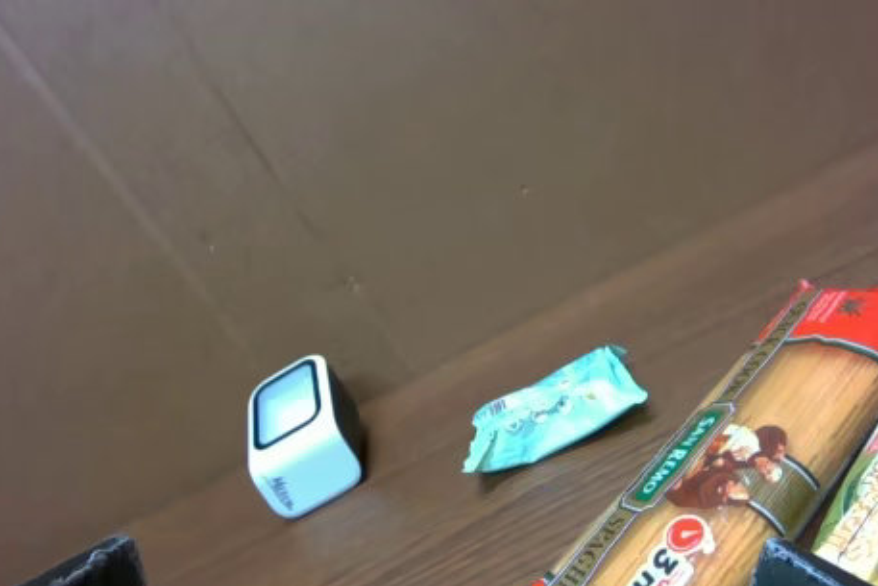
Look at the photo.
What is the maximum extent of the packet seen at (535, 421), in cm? 12.5 cm
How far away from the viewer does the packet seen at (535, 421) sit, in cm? 43.6 cm
